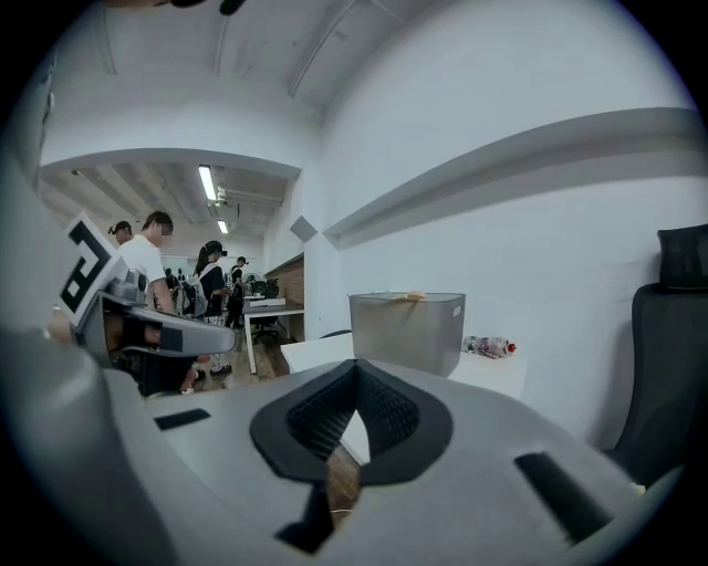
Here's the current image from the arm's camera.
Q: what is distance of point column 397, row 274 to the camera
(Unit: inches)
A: 35.8 in from the camera.
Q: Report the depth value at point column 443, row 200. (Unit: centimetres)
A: Around 66.3 cm.
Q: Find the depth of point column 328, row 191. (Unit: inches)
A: Somewhere near 50.7 in.
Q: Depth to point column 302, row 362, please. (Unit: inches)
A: Approximately 21.5 in.
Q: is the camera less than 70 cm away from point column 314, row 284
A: no
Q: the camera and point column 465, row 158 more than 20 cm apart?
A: yes
